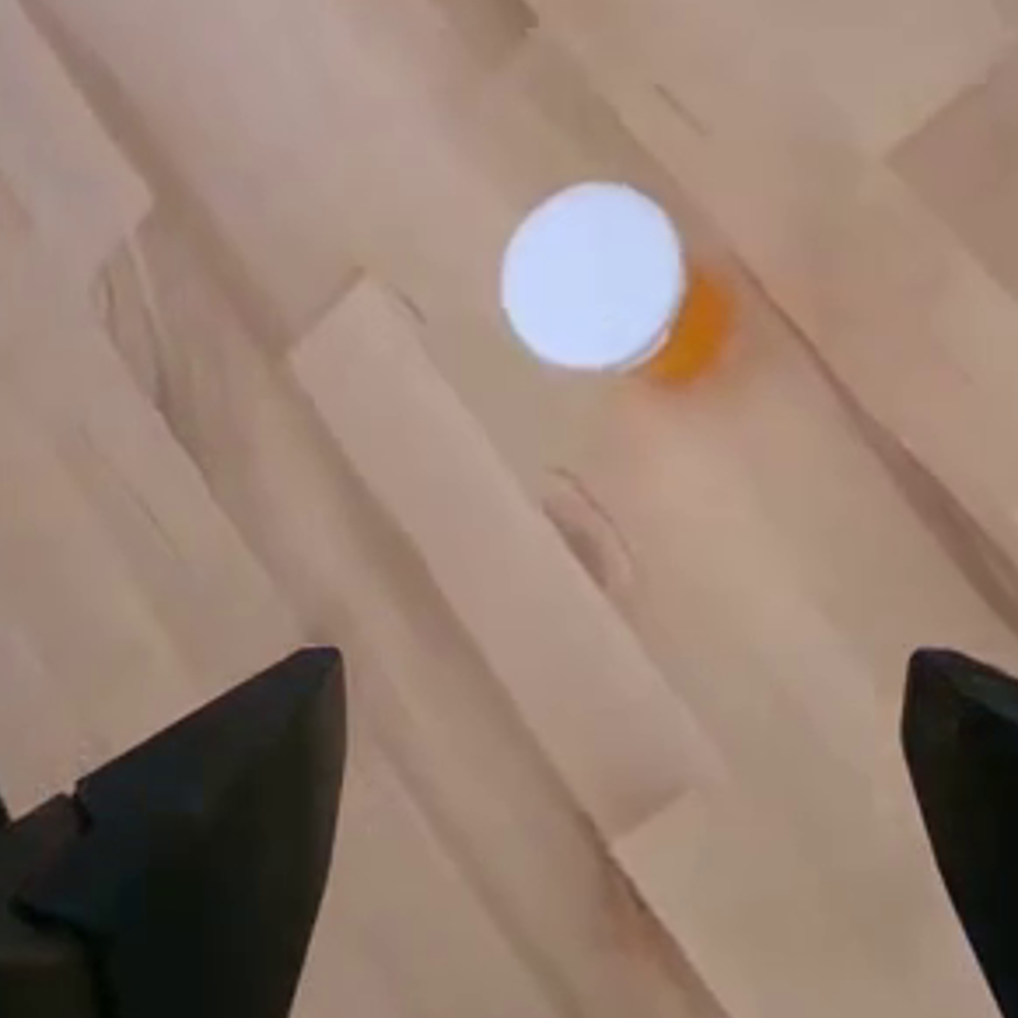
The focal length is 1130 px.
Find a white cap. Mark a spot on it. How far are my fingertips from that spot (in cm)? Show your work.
Where the fingertips would meet: pixel (642, 691), depth ≈ 10.9 cm
White cap: pixel (596, 264), depth ≈ 27.0 cm
Ahead = object depth − fingertip depth = 27.0 − 10.9 = 16.1 cm
Right of the fingertips ≈ 0.5 cm
Down from the fingertips ≈ -7.5 cm
Total distance = √(ahead² + right² + down²) = √(16.1² + 0.5² + (-7.5)²) = 17.8 cm
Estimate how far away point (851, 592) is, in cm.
31.0
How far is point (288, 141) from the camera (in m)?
0.38
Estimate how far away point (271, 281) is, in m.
0.38
